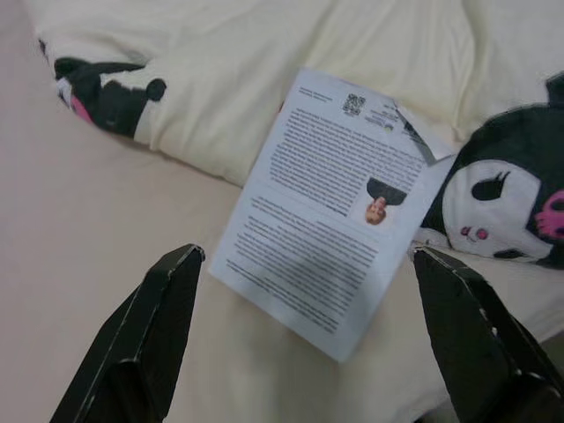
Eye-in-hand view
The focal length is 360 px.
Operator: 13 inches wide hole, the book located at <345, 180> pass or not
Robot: yes
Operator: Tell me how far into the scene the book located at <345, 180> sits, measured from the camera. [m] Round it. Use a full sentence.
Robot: The z-distance from the camera to the book located at <345, 180> is 0.29 metres.
